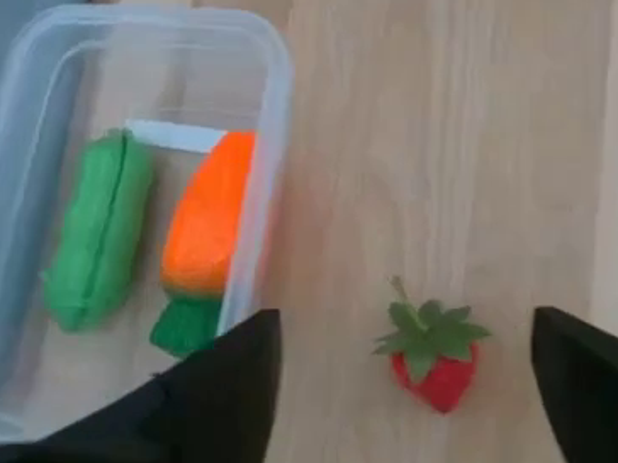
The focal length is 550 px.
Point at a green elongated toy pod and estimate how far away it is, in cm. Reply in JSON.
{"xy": [87, 277], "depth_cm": 22.3}
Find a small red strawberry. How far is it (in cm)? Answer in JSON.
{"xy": [430, 346], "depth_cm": 18.9}
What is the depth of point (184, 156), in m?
0.256
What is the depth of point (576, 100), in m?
0.221
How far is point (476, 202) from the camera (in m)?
0.224
